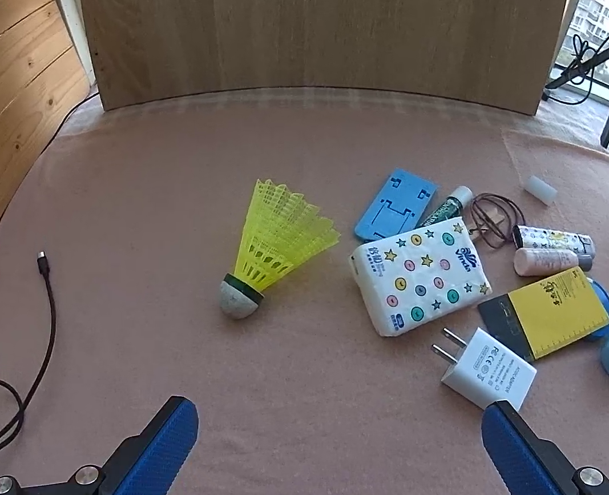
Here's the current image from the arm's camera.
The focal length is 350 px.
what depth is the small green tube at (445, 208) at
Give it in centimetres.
24.1
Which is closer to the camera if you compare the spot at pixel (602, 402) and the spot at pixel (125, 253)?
spot at pixel (602, 402)
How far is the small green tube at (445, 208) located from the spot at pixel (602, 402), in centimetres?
18.6
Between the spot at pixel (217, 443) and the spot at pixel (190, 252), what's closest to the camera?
spot at pixel (217, 443)
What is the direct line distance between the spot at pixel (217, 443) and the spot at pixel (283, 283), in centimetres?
10.9
